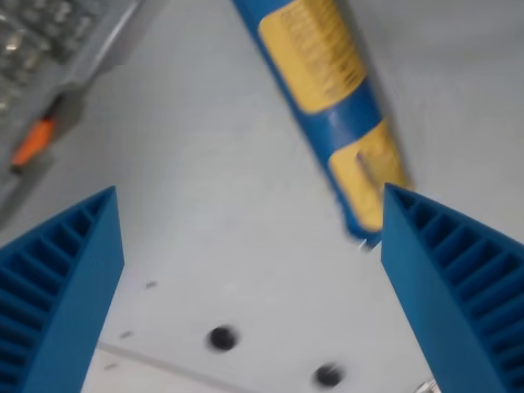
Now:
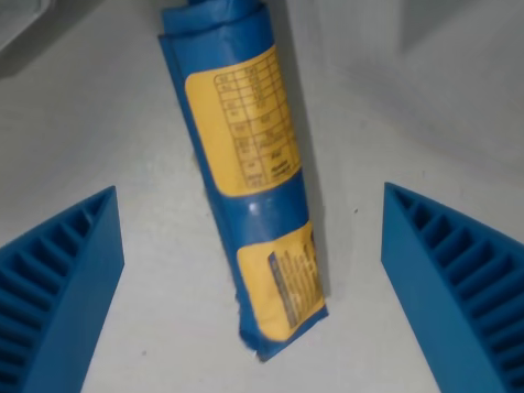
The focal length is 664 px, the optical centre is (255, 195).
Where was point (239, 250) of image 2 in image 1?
[329, 158]
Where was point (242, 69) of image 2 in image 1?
[301, 3]
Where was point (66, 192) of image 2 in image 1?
[183, 145]
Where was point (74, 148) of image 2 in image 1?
[181, 107]
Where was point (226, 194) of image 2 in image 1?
[308, 111]
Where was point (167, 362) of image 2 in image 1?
[293, 273]
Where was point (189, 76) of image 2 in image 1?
[261, 21]
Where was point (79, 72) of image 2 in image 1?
[173, 44]
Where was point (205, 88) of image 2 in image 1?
[275, 27]
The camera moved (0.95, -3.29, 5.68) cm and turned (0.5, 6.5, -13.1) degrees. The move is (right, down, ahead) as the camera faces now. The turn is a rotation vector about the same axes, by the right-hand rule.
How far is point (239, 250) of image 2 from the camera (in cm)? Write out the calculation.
Match in image 1: (329, 158)
Lens distortion: small
Corrected for the turn = (329, 158) rotated by (-0.5, -6.5, 13.1) degrees = (260, 173)
Shift in y = 173 − 250 = -77 px
Pixels from centre = 173 − 195 = -22 px
Depth = (focal length × move down − pixels from centre × move ahead) / shift = (664 × (-3.29) − (-22) × 5.68) / (-77) = (-2184.56 − (-124.96)) / (-77) = -2059.6 / (-77) = 26.7 cm
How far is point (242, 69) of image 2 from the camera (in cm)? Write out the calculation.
Match in image 1: (301, 3)
Lens distortion: small
Corrected for the turn = (301, 3) rotated by (-0.5, -6.5, 13.1) degrees = (268, 17)
Shift in y = 17 − 69 = -52 px
Pixels from centre = 17 − 195 = -178 px
Depth = (focal length × move down − pixels from centre × move ahead) / shift = (664 × (-3.29) − (-178) × 5.68) / (-52) = (-2184.56 − (-1011.04)) / (-52) = -1173.52 / (-52) = 22.6 cm
